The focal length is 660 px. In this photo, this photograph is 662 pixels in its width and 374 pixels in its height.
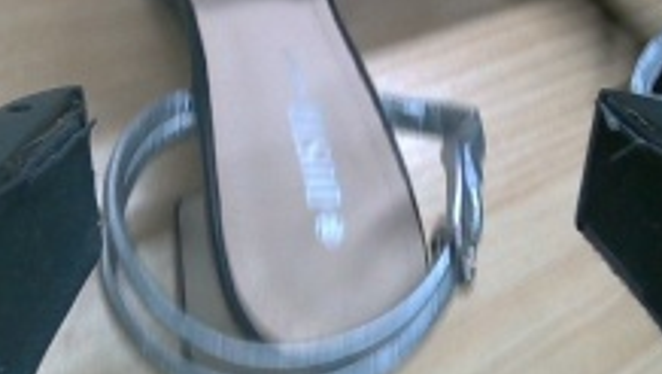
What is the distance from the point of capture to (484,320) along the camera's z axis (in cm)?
22.0

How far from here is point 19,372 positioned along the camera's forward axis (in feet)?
0.257

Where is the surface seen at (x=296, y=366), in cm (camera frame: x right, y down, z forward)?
(-0.7, 3.7, 14.0)

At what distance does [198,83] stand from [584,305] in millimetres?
158

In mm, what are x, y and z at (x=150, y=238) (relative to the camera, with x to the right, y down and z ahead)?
(-52, 15, 187)

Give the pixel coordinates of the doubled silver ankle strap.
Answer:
(262, 360)

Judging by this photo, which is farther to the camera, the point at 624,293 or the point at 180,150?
the point at 624,293

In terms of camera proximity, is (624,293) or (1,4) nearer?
(1,4)

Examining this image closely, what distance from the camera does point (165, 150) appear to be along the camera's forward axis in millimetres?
199

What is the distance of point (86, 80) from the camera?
0.649 ft

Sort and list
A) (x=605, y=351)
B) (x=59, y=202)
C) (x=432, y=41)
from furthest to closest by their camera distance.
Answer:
(x=432, y=41)
(x=605, y=351)
(x=59, y=202)

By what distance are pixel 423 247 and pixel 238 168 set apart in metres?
0.048

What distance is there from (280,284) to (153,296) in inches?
1.80

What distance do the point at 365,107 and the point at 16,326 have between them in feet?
0.365

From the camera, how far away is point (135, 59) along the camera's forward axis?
0.207 metres

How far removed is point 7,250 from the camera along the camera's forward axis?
75mm

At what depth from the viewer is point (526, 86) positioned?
0.891 feet

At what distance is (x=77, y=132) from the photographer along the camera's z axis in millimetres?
92
